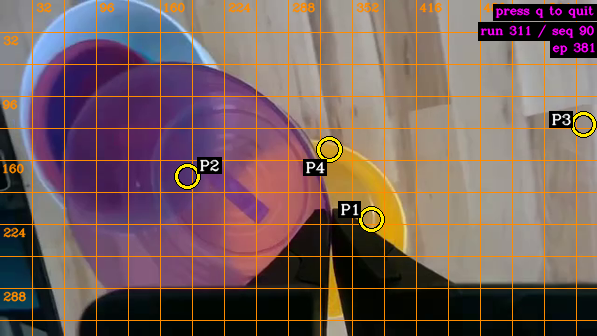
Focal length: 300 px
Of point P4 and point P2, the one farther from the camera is point P4.
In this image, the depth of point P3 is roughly twenty centimetres.
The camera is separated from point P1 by twenty-three centimetres.
